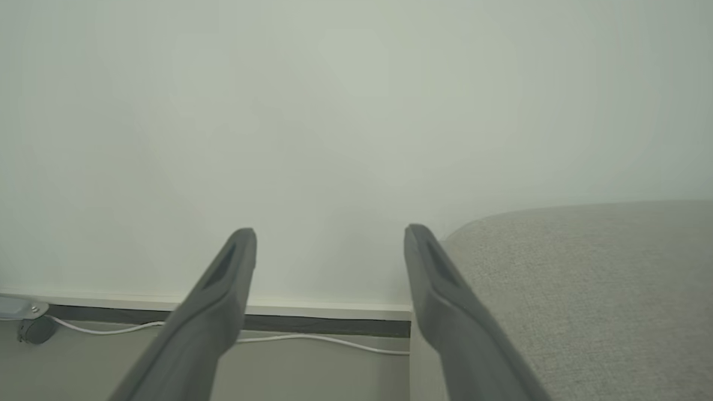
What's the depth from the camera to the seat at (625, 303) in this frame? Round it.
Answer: It's about 24 cm away.
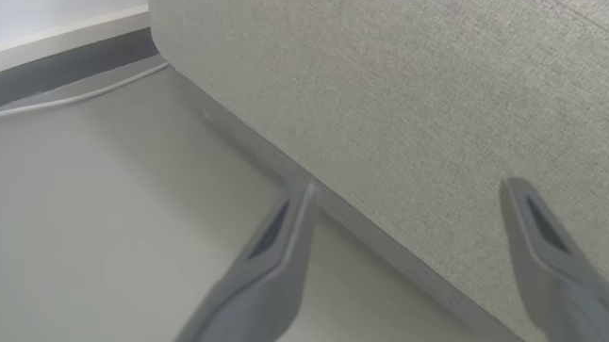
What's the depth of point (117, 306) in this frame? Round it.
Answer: It's about 43 cm away.
